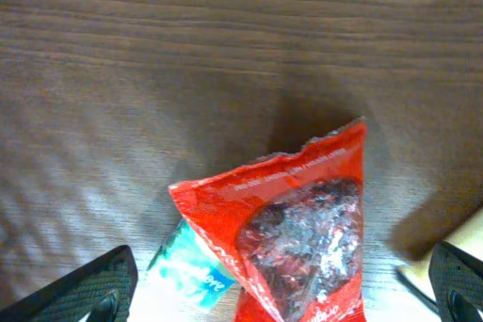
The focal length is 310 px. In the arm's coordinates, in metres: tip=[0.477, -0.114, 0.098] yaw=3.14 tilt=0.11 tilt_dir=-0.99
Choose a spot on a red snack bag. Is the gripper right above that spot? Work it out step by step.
Red snack bag: at (272, 213)
Spot straight below the gripper: (291, 172)
Offset right in the image: about -0.009 m
Offset up in the image: about -0.019 m
Image right, in the arm's axes = (cos(yaw), sin(yaw)) = (cos(3.14), sin(3.14)) = (-1.000, 0.002)
Image up, in the arm's axes = (-sin(yaw), cos(yaw)) = (-0.002, -1.000)
Move = offset right * image right + offset up * image up = -0.009 * (-1.000, 0.002) + (-0.019) * (-0.002, -1.000) = (0.009, 0.019) m
Target = tip + move = (0.477, -0.114) + (0.009, 0.019) = (0.486, -0.095) m
Distance to move = sqrt(0.009^2 + 0.019^2) = 0.021 m
Lined up (within 0.02 m)? 0.021 >= 0.02, so no
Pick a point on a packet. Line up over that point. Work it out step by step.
Packet: at (188, 273)
Spot straight below the gripper: (291, 172)
Offset right in the image: about -0.067 m
Offset up in the image: about -0.081 m
Image right, in the arm's axes = (cos(yaw), sin(yaw)) = (cos(3.14), sin(3.14)) = (-1.000, 0.002)
Image up, in the arm's axes = (-sin(yaw), cos(yaw)) = (-0.002, -1.000)
Move = offset right * image right + offset up * image up = -0.067 * (-1.000, 0.002) + (-0.081) * (-0.002, -1.000) = (0.067, 0.081) m
Target = tip + move = (0.477, -0.114) + (0.067, 0.081) = (0.544, -0.033) m
Distance to move = sqrt(0.067^2 + 0.081^2) = 0.105 m
Lined up to begin with (within 0.02 m)? 0.105 >= 0.02, so no
